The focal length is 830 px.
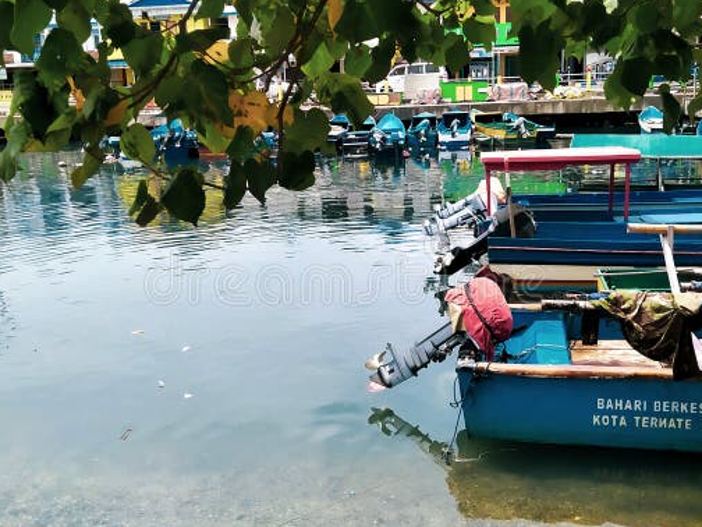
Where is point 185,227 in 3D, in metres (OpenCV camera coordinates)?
(-4.06, -0.87, 20.48)

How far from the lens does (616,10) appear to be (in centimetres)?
253

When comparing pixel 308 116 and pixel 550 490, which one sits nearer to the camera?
pixel 308 116

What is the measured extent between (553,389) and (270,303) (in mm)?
7101

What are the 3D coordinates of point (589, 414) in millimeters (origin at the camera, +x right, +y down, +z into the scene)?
(2173, 1374, 7553)

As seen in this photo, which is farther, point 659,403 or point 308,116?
point 659,403

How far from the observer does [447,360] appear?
35.3 ft

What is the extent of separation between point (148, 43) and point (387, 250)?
1560 centimetres

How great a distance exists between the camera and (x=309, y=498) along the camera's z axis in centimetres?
771

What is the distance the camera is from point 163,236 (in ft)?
63.5

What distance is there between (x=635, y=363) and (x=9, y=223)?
60.8 feet

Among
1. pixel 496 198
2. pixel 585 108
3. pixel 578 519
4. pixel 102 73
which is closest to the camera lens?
pixel 102 73

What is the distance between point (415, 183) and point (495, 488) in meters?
21.0

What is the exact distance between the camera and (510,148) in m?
35.6

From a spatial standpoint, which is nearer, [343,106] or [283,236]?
[343,106]

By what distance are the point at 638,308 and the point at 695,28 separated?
452 cm

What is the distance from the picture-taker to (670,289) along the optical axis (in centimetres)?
964

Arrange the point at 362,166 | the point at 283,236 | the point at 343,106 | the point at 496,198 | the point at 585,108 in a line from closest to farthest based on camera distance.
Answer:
the point at 343,106, the point at 496,198, the point at 283,236, the point at 362,166, the point at 585,108

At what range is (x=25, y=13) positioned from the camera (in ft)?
6.26

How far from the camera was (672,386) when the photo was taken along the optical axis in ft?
23.7

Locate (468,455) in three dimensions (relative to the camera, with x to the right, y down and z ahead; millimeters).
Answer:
(1193, 1940, 8421)

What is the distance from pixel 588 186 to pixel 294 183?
82.9 ft

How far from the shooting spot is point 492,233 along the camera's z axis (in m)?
13.2
